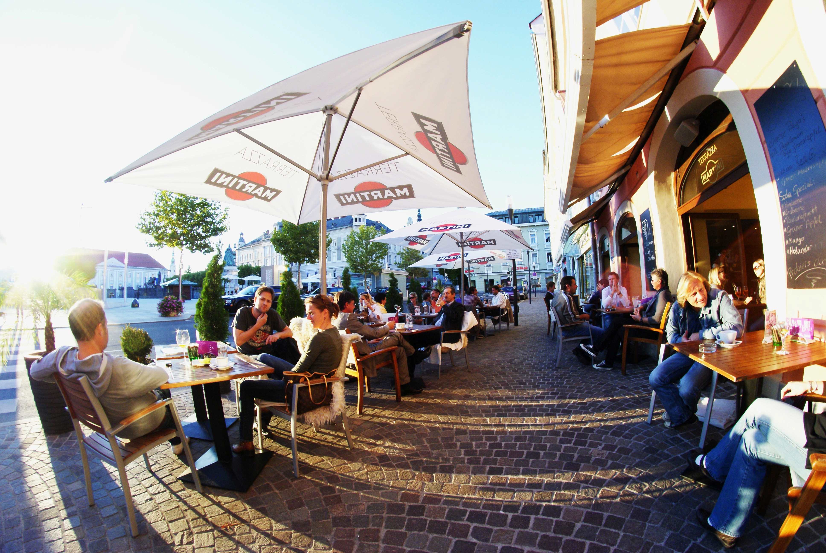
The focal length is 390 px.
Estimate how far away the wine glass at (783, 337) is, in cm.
276.6
